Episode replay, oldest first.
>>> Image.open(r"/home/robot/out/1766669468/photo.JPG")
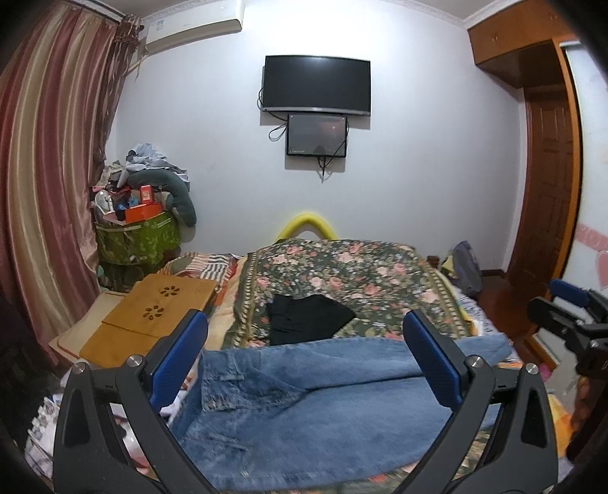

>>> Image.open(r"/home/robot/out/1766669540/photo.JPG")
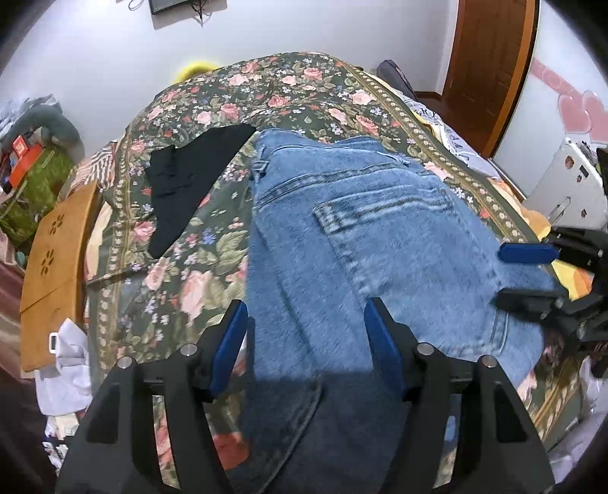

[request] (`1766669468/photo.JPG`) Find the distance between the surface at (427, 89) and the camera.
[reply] 1.31 m
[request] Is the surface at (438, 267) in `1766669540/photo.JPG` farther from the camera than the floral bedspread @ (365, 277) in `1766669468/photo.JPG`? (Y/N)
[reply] N
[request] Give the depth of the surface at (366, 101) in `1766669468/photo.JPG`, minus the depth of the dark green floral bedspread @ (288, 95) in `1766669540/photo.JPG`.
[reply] 0.83 m
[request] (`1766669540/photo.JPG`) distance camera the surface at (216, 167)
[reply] 0.36 m
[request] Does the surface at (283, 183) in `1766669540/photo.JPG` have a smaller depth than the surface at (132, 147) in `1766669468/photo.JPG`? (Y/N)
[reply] Y
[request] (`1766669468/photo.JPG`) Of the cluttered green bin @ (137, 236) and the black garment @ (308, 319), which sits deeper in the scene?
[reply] The cluttered green bin
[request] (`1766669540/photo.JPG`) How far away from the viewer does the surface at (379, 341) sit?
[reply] 0.09 m
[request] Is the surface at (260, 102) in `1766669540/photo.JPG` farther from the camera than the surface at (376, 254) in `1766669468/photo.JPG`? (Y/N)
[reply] N
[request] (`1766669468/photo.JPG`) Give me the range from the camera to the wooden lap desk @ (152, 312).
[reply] 0.62 m
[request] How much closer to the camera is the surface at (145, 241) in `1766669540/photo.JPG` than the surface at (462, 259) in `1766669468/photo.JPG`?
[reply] 1.27 m
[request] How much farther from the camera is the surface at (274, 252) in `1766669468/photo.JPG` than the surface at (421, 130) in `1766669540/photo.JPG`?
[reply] 0.53 m
